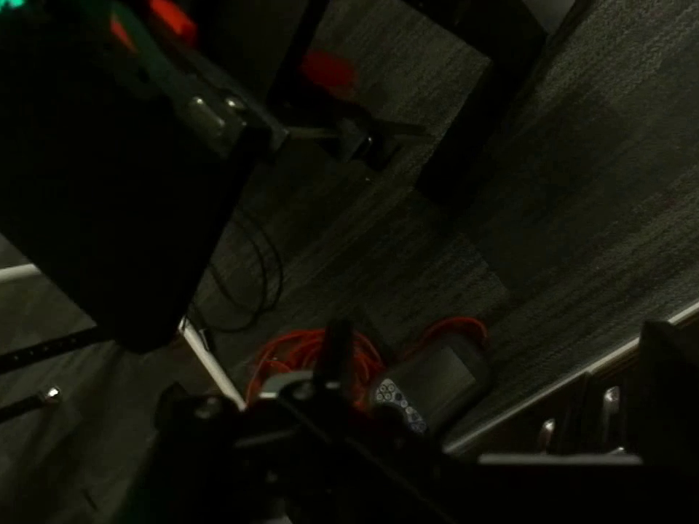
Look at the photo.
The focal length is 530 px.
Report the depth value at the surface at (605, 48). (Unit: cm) 86.4 centimeters
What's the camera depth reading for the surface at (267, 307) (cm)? 132.2 centimeters
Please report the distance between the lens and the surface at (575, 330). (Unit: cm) 98.9 centimeters
